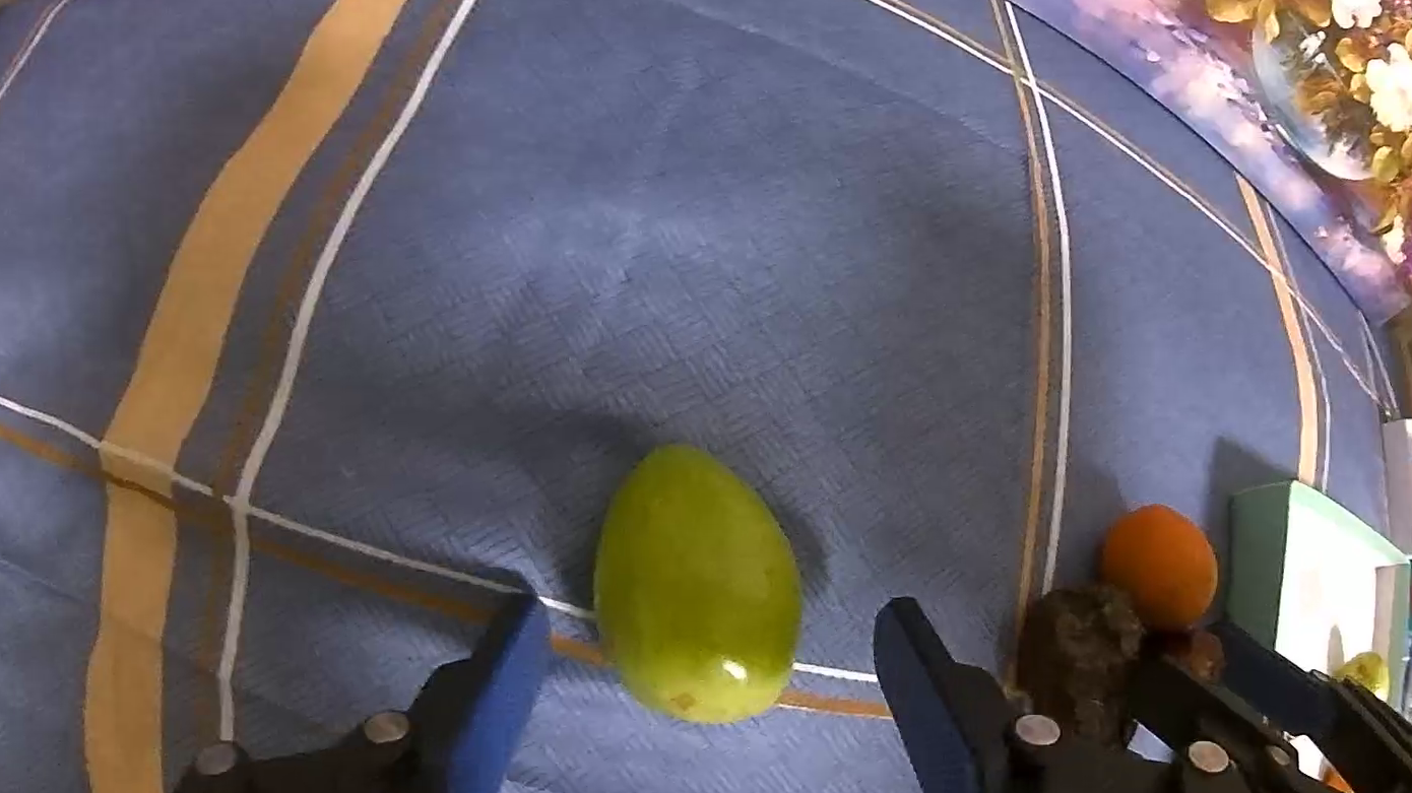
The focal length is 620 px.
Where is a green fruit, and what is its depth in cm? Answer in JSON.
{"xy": [695, 559], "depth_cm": 9.9}
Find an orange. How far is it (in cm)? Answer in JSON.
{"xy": [1157, 555], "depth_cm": 13.1}
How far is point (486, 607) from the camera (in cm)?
11.4
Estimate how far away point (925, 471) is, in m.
0.145
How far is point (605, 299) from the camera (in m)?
0.133
